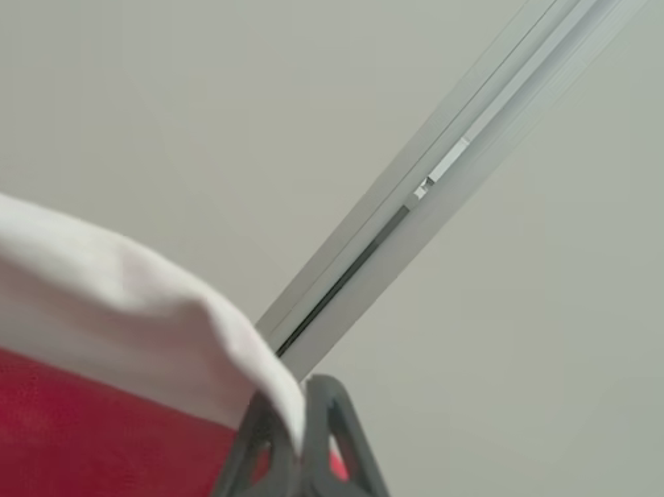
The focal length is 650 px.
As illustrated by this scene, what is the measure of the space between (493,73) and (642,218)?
180mm

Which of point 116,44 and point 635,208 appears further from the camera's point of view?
point 116,44

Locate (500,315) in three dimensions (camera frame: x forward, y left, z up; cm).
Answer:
(61.2, -15.5, -6.3)

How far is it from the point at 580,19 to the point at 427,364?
0.323 metres

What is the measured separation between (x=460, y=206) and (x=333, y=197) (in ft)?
0.385

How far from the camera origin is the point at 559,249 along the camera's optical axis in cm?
60.3

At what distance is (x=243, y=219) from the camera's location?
2.119 feet

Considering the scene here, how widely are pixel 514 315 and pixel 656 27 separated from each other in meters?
0.263

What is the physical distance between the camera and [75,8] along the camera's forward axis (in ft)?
2.170

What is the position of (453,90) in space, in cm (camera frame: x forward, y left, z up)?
(61.2, -10.6, 13.8)

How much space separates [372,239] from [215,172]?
0.545 feet

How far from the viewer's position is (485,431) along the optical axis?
0.614 meters

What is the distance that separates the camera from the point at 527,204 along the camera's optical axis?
60.7 centimetres

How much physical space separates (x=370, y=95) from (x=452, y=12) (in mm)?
97

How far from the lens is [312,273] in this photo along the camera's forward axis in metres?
0.638

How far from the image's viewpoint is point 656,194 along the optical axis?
584 mm

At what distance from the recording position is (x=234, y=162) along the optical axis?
25.41 inches

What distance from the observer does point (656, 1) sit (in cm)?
57.8

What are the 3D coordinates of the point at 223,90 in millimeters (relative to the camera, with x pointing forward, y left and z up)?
(645, 104, 149)
